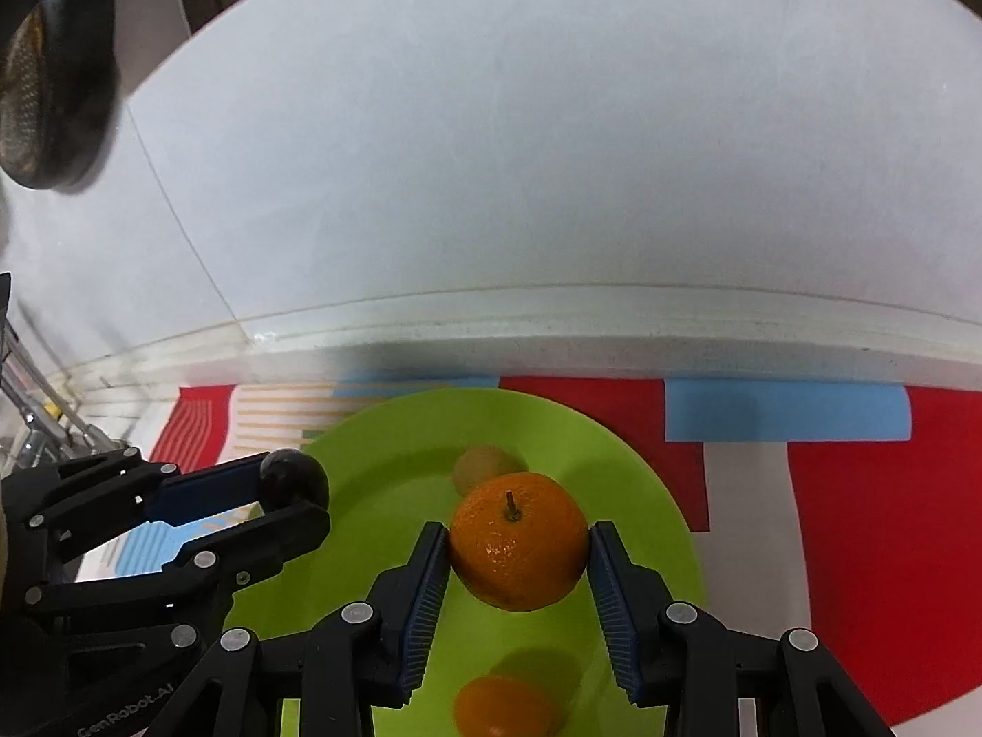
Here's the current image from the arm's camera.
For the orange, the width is 0.037 m.
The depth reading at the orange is 0.103 m.
